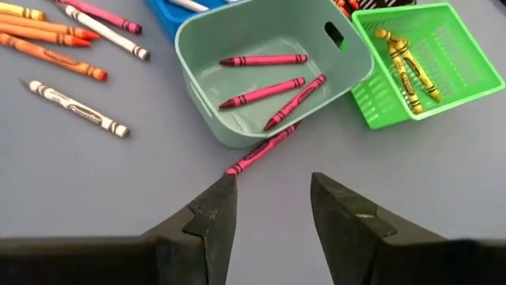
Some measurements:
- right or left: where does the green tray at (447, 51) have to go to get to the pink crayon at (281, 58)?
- left
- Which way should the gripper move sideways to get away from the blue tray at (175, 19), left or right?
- right
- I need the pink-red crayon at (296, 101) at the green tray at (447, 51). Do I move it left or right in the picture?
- right
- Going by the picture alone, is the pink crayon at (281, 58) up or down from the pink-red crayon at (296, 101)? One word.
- up
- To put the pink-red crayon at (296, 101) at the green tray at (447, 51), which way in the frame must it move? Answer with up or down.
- up
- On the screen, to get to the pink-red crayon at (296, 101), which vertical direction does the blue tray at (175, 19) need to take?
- down
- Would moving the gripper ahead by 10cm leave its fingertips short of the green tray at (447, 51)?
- yep
